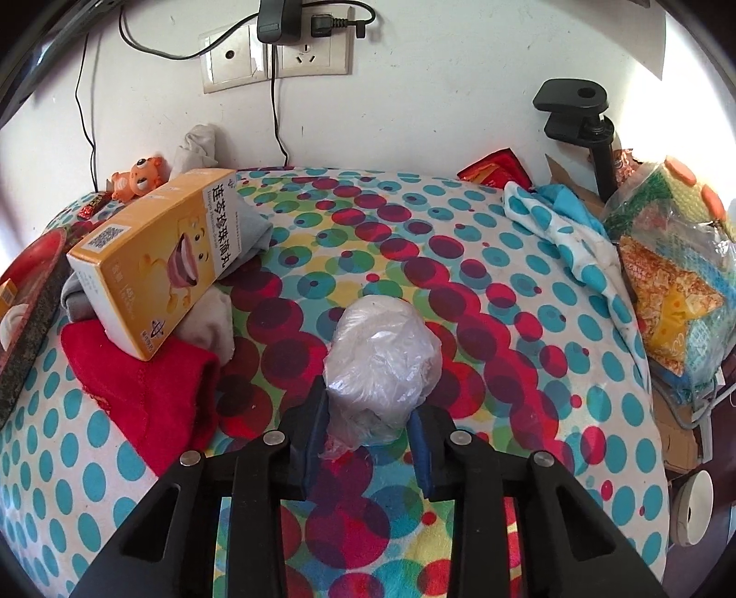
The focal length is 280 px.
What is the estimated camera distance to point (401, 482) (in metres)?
0.10

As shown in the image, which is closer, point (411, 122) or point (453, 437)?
point (453, 437)

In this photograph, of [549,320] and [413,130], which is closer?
[549,320]

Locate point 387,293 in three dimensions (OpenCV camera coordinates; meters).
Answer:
(0.012, -0.012, 0.175)

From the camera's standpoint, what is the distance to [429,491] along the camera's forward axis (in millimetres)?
63

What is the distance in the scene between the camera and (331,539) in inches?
3.45

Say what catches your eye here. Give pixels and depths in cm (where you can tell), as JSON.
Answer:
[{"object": "pale bunched cloth", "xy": [198, 147], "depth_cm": 23.9}, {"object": "orange toy", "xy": [138, 180]}, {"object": "polka-dot cloth", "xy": [483, 285], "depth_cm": 18.2}, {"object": "red garment", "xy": [143, 391], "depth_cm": 8.8}, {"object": "white-and-blue dotted cloth", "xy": [566, 226], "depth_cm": 19.0}, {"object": "long yellow box", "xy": [152, 258], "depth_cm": 8.1}]

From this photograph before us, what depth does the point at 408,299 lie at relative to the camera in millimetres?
172

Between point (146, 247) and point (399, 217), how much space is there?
198 millimetres

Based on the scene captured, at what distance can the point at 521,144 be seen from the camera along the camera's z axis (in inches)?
9.89

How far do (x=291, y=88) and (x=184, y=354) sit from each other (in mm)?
288

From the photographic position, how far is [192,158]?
240mm

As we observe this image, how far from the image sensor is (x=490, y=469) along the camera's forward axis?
0.06m

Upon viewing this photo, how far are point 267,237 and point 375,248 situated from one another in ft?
0.26

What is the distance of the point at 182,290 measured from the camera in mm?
106

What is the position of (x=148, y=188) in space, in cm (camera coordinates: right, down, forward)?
(-29.9, -17.0, 27.4)

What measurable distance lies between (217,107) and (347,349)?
1.087ft

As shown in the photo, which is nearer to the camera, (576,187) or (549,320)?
(549,320)
